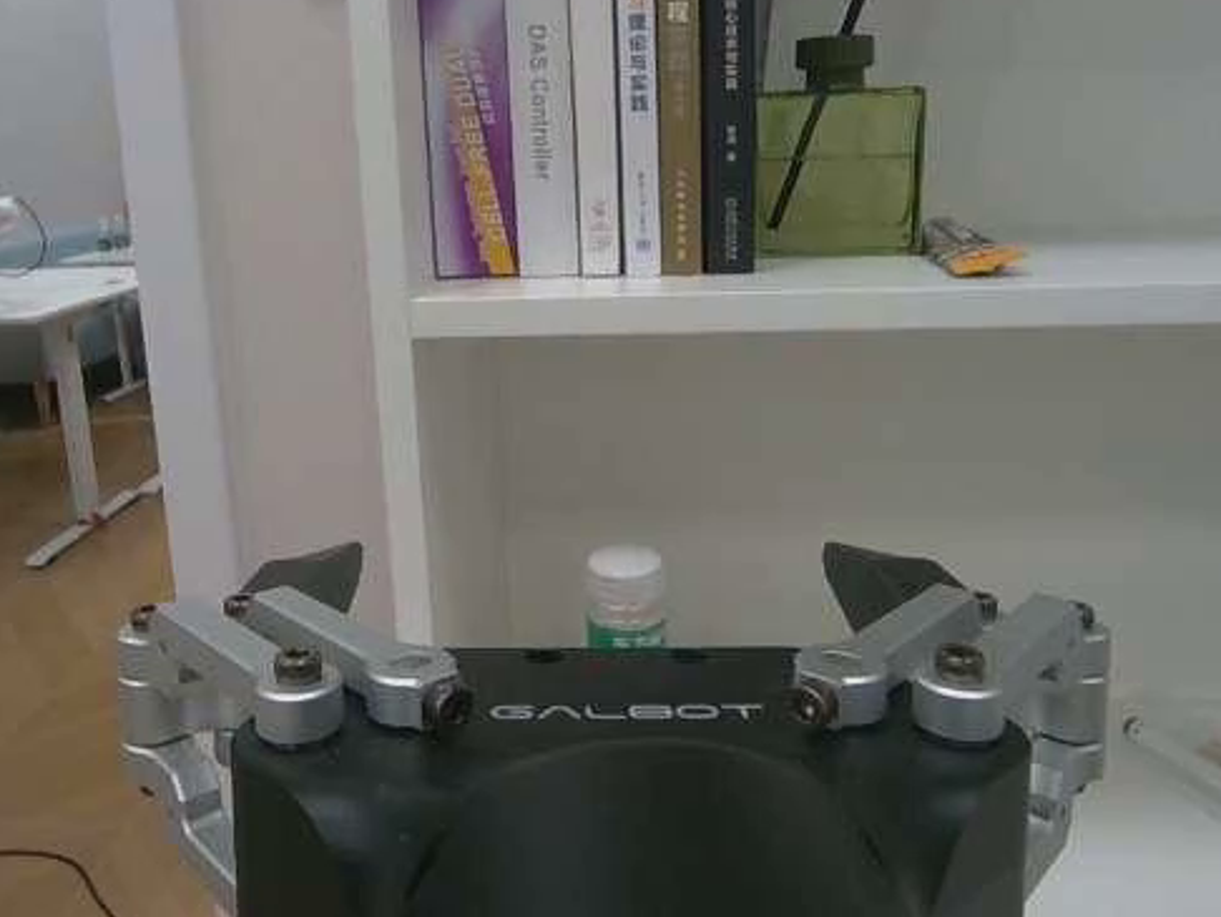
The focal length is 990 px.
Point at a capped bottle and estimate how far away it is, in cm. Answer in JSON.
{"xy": [621, 594], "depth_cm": 49.1}
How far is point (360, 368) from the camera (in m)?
0.72
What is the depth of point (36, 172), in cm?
469.9
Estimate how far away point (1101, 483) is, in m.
0.68
